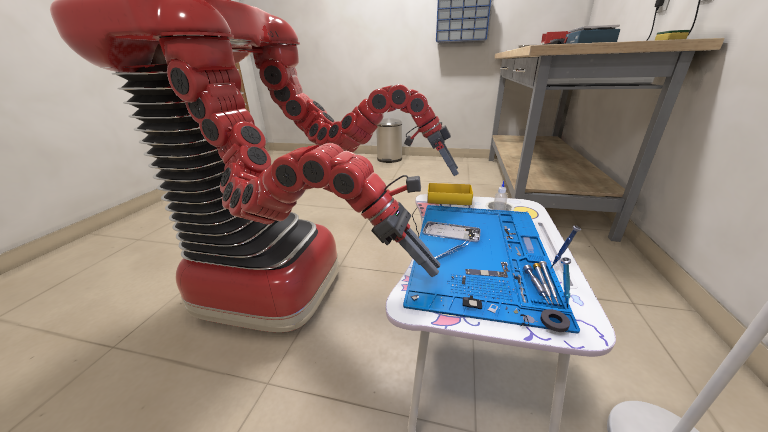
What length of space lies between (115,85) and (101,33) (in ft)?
5.451

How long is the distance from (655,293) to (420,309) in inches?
48.02

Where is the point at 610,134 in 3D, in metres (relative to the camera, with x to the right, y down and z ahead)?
(1.397, -0.503, 1.839)

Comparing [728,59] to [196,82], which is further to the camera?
[728,59]

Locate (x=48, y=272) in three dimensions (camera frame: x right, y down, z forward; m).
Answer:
(-1.608, 0.271, 1.429)

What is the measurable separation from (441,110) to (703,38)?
1.810 metres

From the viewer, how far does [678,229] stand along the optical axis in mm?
1235

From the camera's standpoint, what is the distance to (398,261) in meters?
1.434

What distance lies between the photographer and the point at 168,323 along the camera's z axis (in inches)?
44.13

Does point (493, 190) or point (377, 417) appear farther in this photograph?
point (493, 190)

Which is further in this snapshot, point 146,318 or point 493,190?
point 493,190

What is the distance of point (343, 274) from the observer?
1356 millimetres

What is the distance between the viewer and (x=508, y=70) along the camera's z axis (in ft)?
6.843

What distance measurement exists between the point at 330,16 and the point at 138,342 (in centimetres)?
279.0

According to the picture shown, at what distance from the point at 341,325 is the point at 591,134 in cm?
213.7

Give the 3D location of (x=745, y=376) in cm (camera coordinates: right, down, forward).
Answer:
(106.5, 47.3, 87.8)

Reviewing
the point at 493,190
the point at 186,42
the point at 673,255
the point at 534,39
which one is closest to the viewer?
the point at 186,42

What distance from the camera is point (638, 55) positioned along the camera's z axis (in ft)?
3.915

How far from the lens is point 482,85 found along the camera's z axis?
2648 mm

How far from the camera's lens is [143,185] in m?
2.057

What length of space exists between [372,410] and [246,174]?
70.7 centimetres

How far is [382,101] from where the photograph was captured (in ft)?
2.814

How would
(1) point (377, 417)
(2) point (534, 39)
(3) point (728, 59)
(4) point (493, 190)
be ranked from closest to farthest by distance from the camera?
(1) point (377, 417) < (3) point (728, 59) < (4) point (493, 190) < (2) point (534, 39)
